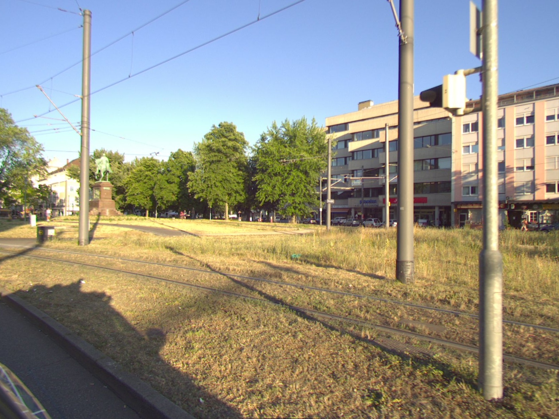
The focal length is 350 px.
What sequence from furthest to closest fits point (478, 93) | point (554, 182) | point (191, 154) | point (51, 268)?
point (191, 154), point (554, 182), point (51, 268), point (478, 93)

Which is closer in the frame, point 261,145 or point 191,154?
point 261,145

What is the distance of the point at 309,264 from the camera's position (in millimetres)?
10908

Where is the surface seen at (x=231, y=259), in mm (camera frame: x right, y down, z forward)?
(-1649, 1677, 11944)

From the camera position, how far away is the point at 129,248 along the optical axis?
16.6 metres

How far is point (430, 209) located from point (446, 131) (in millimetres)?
14587

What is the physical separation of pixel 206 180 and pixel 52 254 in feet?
142

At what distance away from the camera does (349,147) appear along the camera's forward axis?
74.6m

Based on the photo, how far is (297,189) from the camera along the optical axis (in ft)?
169

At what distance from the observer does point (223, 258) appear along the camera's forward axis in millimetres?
12561

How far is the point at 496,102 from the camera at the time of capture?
260 cm

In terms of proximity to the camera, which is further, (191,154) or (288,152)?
(191,154)

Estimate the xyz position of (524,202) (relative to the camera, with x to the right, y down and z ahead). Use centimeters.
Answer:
(3089, -89, 4324)

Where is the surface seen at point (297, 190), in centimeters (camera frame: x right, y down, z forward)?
(264, -273, 5163)

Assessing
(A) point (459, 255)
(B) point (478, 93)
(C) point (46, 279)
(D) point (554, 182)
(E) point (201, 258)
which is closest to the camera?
(B) point (478, 93)

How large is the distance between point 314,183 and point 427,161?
21.9 meters

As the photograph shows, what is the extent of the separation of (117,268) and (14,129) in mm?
80889

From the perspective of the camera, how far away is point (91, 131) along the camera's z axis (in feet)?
56.8

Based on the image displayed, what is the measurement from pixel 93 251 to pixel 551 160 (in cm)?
5063

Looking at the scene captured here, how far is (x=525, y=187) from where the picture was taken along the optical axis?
1749 inches

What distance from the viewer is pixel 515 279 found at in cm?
798

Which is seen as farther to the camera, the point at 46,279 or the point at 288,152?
the point at 288,152

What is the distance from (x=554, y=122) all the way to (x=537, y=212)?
11077 millimetres
